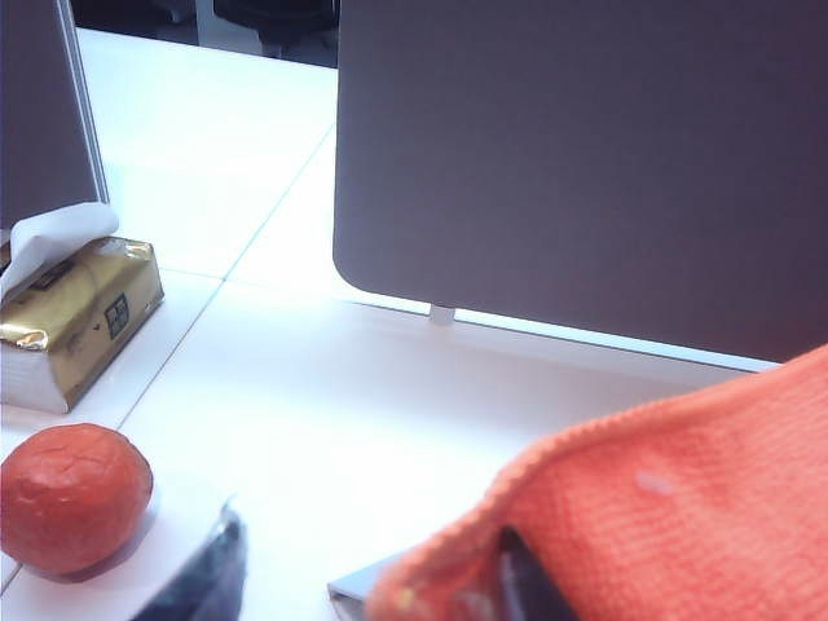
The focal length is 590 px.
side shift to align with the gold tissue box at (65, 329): 8.8 inches left.
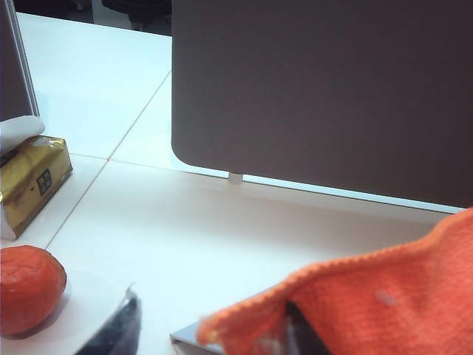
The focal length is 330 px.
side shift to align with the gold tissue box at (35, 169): 9.4 inches left.
